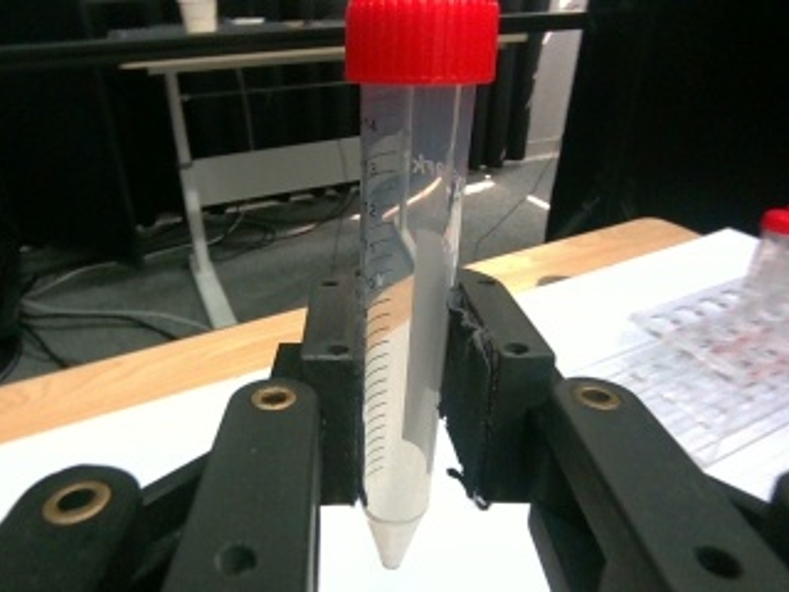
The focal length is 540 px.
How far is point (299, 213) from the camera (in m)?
2.235
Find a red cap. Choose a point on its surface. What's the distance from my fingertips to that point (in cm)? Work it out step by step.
Where the fingertips would meet: at (398, 332), depth ≈ 11.4 cm
Red cap: at (420, 43), depth ≈ 6.6 cm
Forward = object depth - fingertip depth = 6.6 - 11.4 = -4.8 cm
Right of the fingertips ≈ -0.1 cm
Down from the fingertips ≈ -3.9 cm
Straight-line distance = sqrt(forward^2 + right^2 + down^2) = sqrt((-4.8)^2 + (-0.1)^2 + (-3.9)^2) = 6.2 cm
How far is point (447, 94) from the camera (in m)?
0.070
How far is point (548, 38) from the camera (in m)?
2.460
